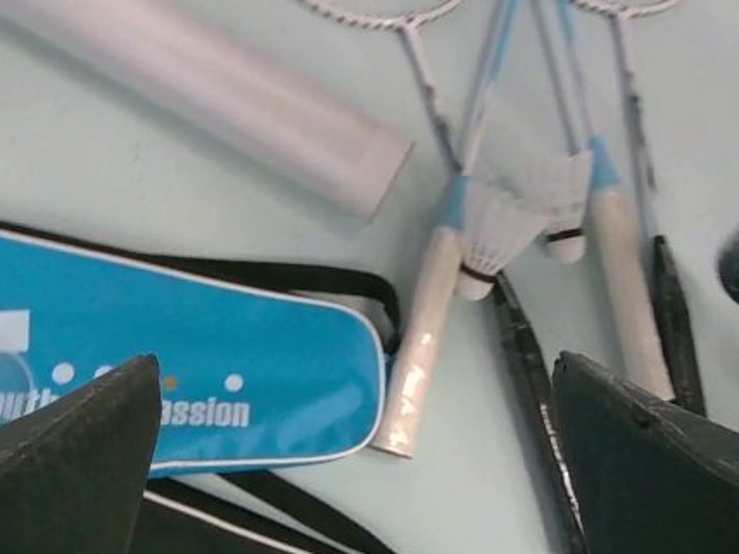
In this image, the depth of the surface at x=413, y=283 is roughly 48.1 cm.
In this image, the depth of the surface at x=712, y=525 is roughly 8.2 cm.
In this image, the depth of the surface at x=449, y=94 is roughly 53.6 cm.
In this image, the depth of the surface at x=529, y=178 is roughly 48.6 cm.
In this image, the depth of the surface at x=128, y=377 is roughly 12.9 cm.
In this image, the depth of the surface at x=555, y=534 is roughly 45.4 cm.
